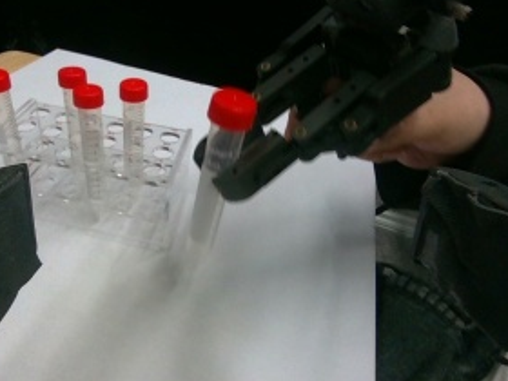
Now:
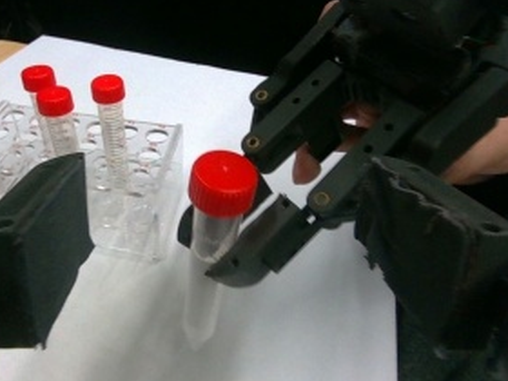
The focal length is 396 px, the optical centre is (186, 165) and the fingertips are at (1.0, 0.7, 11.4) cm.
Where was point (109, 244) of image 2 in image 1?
[121, 231]
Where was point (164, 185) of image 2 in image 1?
[174, 182]
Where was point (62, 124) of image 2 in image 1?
[91, 118]
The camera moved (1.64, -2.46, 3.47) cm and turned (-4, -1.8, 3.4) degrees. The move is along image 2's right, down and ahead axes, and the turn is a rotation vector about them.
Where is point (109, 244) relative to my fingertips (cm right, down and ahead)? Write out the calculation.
In image 1: (121, 231)
Lens distortion: small
Corrected for the turn = (121, 231) rotated by (4, 1.8, -3.4) degrees = (137, 206)
Parallax in y = 206 − 244 = -38 px
Pixels from centre = 206 − 165 = 41 px
Depth = (focal length × move down − pixels from centre × move ahead) ÷ parallax = (396 × (-2.46) − 41 × 3.47) ÷ (-38) = (-974.16 − 142.27) ÷ (-38) = -1116.43 ÷ (-38) = 29.4 cm
Right of the camera = (x − centre x) × depth ÷ focal length = (109 − 186) × 29.4 ÷ 396 = -5.7 cm
Down from the camera = (y − centre y) × depth ÷ focal length = (244 − 165) × 29.4 ÷ 396 = 5.9 cm
From the fingertips = (right, down, depth) − fingertips = (-5.7, 5.9, 29.4) − (1.0, 0.7, 11.4) = (-6.7, 5.2, 18.0) cm
Between the fingers? no
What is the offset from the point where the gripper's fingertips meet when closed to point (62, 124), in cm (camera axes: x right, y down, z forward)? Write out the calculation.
In image 1: (91, 118)
Lens distortion: small
Corrected for the turn = (91, 118) rotated by (4, 1.8, -3.4) degrees = (100, 96)
Parallax in x = 100 − 62 = 38 px
Pixels from centre = 100 − 186 = -86 px
Depth = (focal length × move right − pixels from centre × move ahead) ÷ parallax = (396 × 1.64 − (-86) × 3.47) ÷ 38 = (649.44 − (-298.42)) ÷ 38 = 947.86 ÷ 38 = 24.9 cm
Right of the camera = (x − centre x) × depth ÷ focal length = (62 − 186) × 24.9 ÷ 396 = -7.8 cm
Down from the camera = (y − centre y) × depth ÷ focal length = (124 − 165) × 24.9 ÷ 396 = -2.6 cm
From the fingertips = (right, down, depth) − fingertips = (-7.8, -2.6, 24.9) − (1.0, 0.7, 11.4) = (-8.8, -3.3, 13.5) cm
Between the fingers? no
